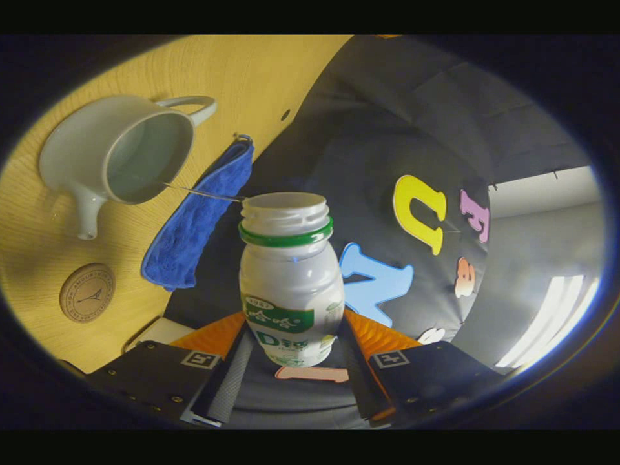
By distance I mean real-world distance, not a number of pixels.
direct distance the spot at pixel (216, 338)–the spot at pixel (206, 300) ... 38.6 cm.
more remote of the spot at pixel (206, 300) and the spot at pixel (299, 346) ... The spot at pixel (206, 300).
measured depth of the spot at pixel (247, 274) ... 9.2 cm.
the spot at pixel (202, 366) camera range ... 5.1 cm.
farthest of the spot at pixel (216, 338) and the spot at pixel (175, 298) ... The spot at pixel (175, 298).
